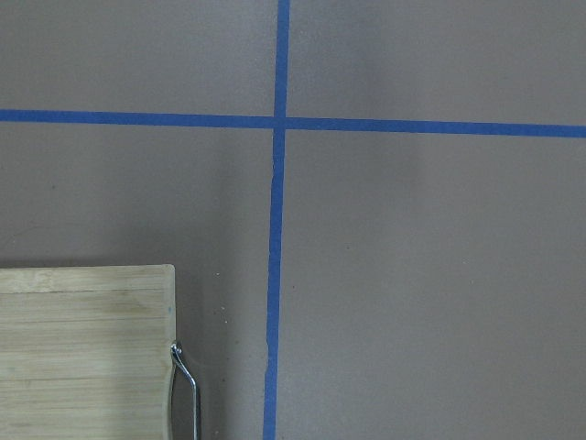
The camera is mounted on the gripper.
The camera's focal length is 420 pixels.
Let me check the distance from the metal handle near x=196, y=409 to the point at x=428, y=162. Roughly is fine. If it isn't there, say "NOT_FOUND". Around 0.29 m.
